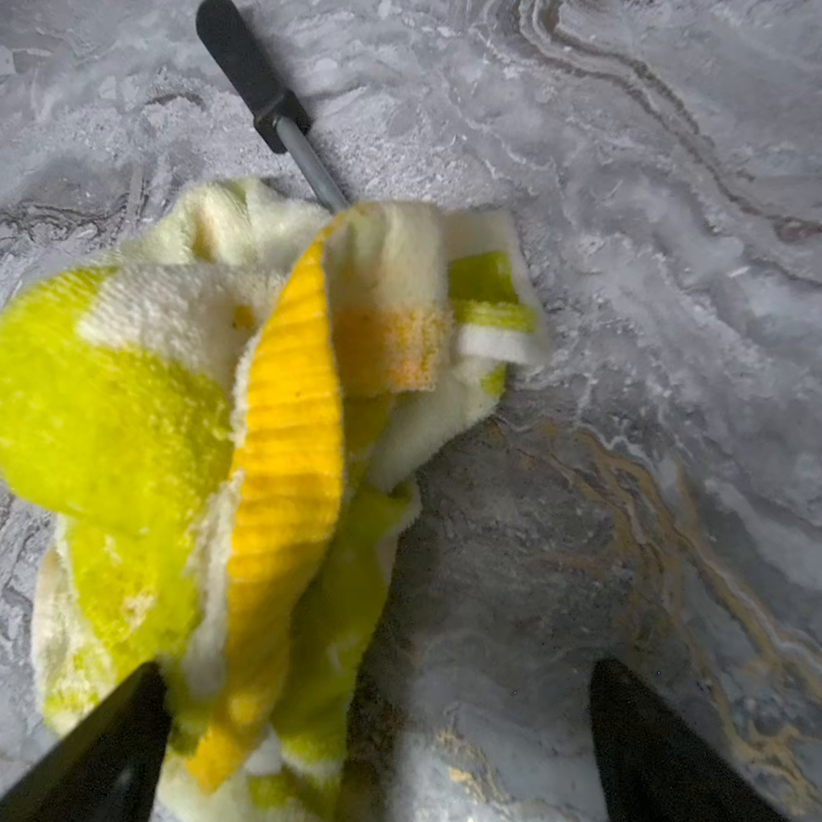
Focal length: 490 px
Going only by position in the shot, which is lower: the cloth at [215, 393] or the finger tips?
The finger tips.
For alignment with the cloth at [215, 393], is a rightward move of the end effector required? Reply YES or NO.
NO.
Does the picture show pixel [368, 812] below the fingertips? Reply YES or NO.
YES.
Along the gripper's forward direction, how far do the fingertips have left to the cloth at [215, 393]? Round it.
3 cm.
